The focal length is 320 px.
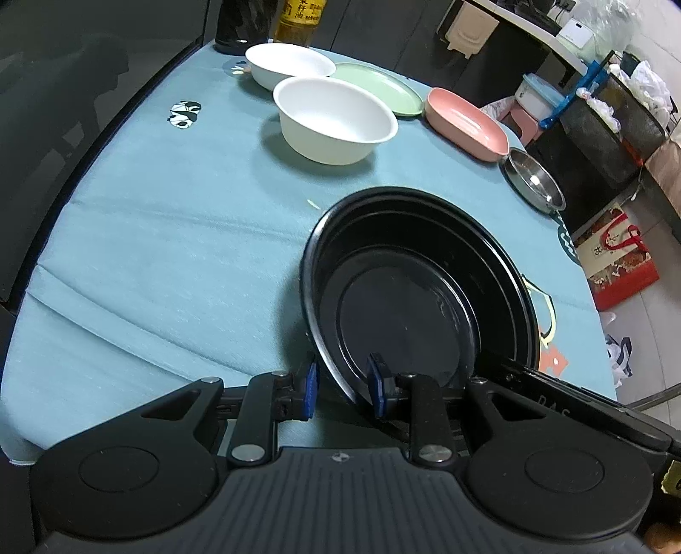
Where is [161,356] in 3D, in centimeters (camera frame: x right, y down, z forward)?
(-9.5, 3.8, 14.9)

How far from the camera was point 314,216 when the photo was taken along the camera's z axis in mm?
231

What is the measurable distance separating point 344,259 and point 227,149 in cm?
14.4

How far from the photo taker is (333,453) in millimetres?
61

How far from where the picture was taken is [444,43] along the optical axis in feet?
3.675

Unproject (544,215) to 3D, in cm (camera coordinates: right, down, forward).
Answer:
(28.5, -9.8, 37.3)

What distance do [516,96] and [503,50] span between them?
432 mm

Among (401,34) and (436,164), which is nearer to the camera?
(436,164)

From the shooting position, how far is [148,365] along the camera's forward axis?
0.144 meters

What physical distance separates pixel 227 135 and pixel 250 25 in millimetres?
208

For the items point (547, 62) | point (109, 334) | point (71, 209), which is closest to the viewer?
point (109, 334)

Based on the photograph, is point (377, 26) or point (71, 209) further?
point (377, 26)

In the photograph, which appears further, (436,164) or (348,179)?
(436,164)

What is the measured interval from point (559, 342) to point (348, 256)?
0.234 metres

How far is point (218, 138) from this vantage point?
0.241m

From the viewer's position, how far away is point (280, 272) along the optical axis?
0.198 meters

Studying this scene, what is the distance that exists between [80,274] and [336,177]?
8.28 inches

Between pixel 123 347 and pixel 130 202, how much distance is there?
0.350ft

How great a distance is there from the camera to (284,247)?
209 millimetres

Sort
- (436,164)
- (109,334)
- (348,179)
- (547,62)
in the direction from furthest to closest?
(547,62)
(436,164)
(348,179)
(109,334)

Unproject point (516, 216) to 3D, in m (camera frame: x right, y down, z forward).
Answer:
(0.213, -0.083, 0.337)

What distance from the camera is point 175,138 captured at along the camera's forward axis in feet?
0.745

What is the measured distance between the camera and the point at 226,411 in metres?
0.088
